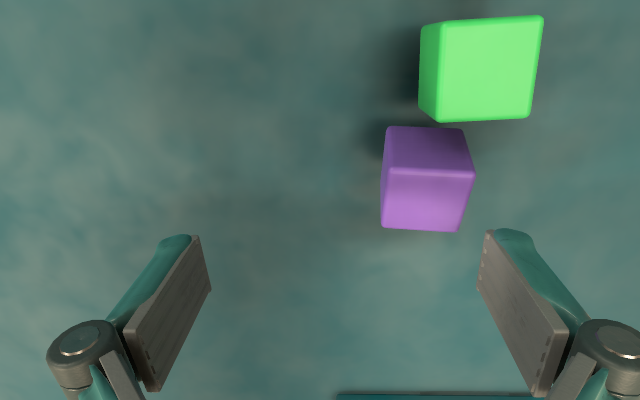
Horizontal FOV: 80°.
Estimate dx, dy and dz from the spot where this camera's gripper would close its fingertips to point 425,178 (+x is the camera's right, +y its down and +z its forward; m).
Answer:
(0.027, -0.028, -0.014)

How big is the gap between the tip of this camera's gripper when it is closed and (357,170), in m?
0.05

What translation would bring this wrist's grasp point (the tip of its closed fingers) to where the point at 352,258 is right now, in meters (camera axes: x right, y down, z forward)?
(0.010, 0.009, 0.057)

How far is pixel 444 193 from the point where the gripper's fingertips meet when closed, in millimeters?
42

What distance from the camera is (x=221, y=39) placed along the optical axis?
0.15 meters

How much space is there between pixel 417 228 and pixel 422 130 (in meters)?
0.04

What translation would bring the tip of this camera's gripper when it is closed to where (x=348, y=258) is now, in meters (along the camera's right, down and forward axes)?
(0.008, 0.009, 0.057)

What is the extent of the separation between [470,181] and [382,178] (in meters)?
0.03

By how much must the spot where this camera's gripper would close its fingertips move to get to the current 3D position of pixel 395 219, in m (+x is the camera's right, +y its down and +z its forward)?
(0.020, -0.014, 0.000)

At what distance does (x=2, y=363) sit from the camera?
0.804ft

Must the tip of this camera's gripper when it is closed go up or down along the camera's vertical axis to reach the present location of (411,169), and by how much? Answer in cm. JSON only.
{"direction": "up", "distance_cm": 3.1}

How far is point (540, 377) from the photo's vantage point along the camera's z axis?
0.09 m

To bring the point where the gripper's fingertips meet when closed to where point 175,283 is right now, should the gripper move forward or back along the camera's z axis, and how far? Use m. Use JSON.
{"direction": "back", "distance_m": 0.022}

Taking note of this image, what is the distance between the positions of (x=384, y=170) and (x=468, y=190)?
1.15 inches

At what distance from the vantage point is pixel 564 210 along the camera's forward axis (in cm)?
17.3

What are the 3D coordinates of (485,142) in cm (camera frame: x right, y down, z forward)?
(7.0, -2.4, 16.0)

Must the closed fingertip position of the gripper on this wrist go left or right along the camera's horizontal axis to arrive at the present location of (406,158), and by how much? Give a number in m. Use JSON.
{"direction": "right", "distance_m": 0.021}

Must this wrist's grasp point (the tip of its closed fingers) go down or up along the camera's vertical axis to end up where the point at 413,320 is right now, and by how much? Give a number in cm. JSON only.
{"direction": "down", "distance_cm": 4.6}

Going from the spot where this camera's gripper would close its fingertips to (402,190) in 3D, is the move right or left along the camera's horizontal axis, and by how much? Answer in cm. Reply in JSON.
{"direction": "right", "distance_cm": 2.0}

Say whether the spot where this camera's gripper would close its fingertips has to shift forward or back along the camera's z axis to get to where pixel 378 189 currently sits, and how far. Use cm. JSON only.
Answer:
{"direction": "forward", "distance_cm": 3.9}
